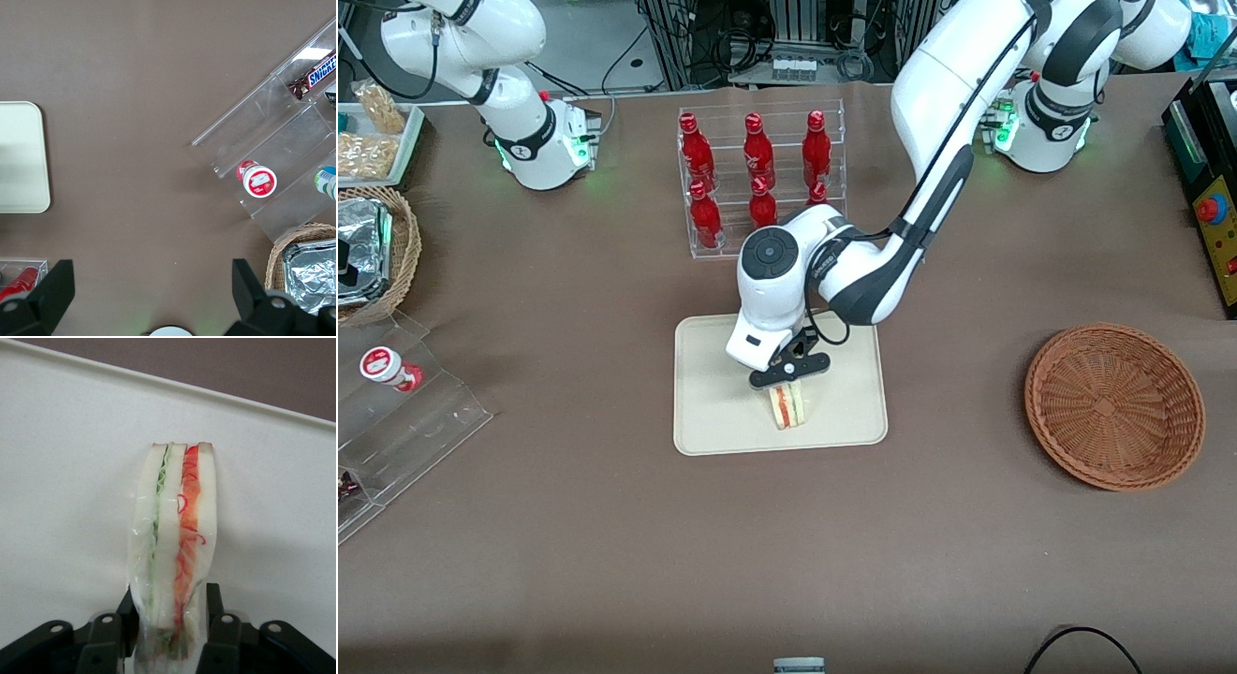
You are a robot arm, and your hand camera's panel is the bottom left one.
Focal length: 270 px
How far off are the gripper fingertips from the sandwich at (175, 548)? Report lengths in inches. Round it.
2
